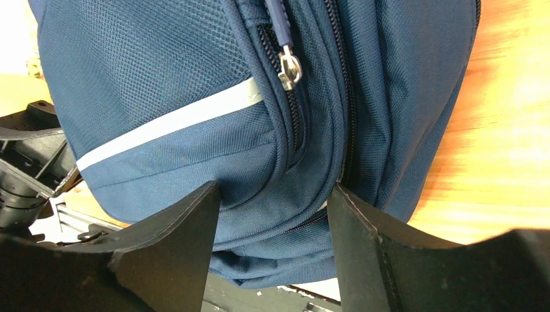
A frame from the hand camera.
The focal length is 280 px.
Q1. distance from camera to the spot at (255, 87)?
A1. 10.6 cm.

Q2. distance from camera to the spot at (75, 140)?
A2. 19.7 cm.

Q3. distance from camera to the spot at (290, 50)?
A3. 10.1 cm.

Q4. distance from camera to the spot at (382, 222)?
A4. 8.8 cm.

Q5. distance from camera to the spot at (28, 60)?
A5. 58.8 cm.

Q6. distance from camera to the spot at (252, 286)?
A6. 19.9 cm.

